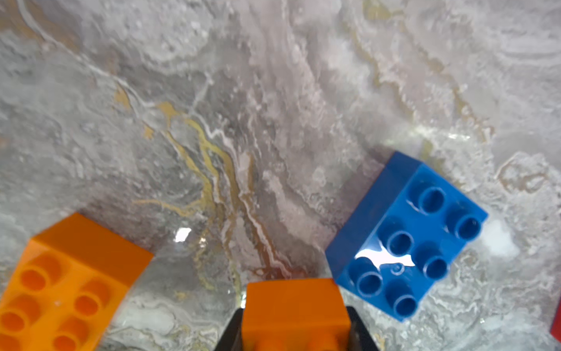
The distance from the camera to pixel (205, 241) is 10.6 cm.
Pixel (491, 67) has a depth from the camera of 9.1 cm.
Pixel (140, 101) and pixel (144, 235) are 4.7 cm apart.
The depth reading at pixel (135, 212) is 10.3 cm.
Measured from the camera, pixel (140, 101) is 9.3 cm away.
